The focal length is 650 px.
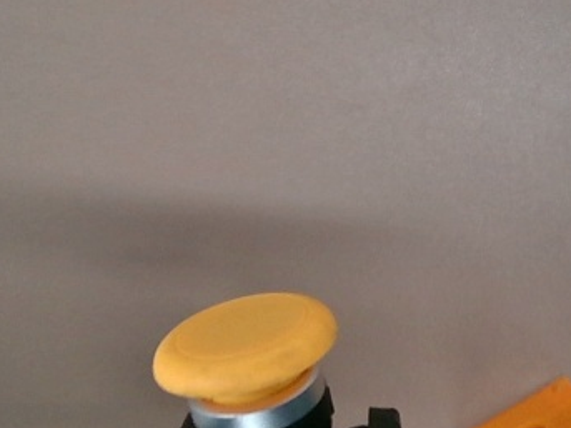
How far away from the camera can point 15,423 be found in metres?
0.370

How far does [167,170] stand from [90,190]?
4.3cm

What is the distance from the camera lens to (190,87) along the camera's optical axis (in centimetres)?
33.8

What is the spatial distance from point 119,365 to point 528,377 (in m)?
0.220

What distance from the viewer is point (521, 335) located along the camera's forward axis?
330 mm

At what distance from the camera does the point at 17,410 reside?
369mm

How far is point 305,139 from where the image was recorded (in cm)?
33.3

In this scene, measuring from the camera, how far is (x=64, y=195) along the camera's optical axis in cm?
35.2

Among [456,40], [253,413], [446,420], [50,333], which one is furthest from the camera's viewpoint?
[50,333]

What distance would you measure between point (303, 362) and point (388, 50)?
0.749 feet

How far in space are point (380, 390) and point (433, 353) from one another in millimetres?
35

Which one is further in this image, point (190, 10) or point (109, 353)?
point (109, 353)

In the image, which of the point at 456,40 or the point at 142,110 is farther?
the point at 142,110

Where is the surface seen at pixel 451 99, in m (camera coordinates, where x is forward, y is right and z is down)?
(0.322, 0.085, -0.058)

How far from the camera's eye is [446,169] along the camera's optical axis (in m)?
0.326

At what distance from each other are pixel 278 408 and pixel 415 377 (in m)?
0.229

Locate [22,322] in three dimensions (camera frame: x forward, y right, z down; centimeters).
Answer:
(36.3, -14.3, 5.9)

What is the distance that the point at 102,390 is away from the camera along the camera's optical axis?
1.187 ft

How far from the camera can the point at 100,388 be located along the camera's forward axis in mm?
362

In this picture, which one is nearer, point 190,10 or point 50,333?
point 190,10

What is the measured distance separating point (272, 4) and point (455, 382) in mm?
219

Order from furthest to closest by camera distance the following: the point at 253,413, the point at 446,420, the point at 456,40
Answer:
the point at 446,420
the point at 456,40
the point at 253,413

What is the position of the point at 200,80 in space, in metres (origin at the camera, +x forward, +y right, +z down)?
(0.336, -0.043, -0.069)
